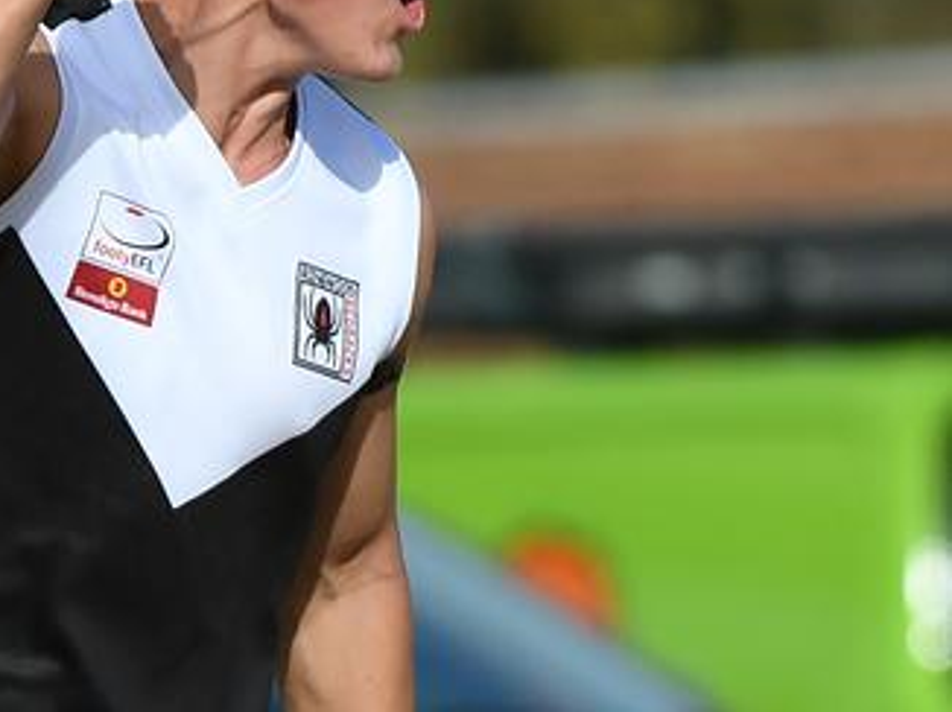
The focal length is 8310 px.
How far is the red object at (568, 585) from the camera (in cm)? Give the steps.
Edges: (510, 543), (617, 611)
Actual size ≈ 31.6 cm
Apparent size = √((617 - 510)² + (611 - 543)²) = 127 px
Distance from the camera = focal length · actual size / apparent size = 8310 · 31.6 / 127 = 2067.7 cm
